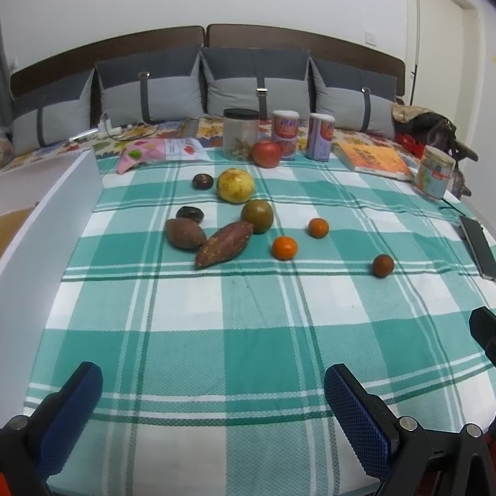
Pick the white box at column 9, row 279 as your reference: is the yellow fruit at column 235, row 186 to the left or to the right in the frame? Right
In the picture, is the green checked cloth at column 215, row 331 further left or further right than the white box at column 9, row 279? Right
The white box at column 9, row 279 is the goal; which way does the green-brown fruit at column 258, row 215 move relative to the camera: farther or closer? Closer
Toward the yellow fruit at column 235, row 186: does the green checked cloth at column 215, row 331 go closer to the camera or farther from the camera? Farther
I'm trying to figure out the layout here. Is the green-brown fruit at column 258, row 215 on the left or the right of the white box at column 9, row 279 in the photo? Right
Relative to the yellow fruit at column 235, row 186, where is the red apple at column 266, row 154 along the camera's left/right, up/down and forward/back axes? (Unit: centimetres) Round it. Right: 8 cm, up: 12 cm and forward: 11 cm
